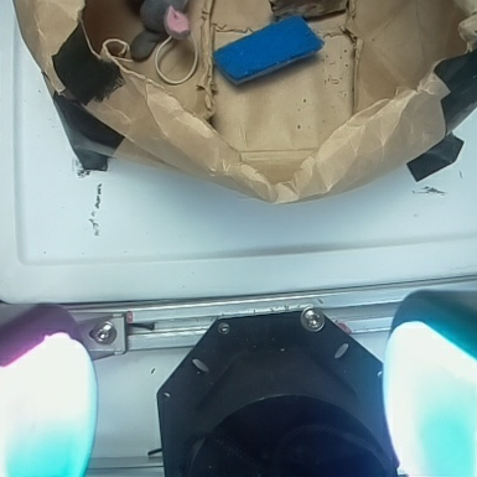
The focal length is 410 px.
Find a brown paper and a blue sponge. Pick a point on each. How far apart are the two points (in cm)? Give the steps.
Brown paper: pixel (311, 130), depth ≈ 29.2 cm
Blue sponge: pixel (284, 42), depth ≈ 28.1 cm
Offset across the image ≈ 6.3 cm
Depth offset = 29.2 - 28.1 = 1.1 cm
Total distance = √(offset across the image² + depth offset²) = √(6.3² + 1.1²) = 6.4 cm
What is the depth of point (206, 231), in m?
0.288
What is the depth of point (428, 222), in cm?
28.6
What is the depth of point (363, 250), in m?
0.284
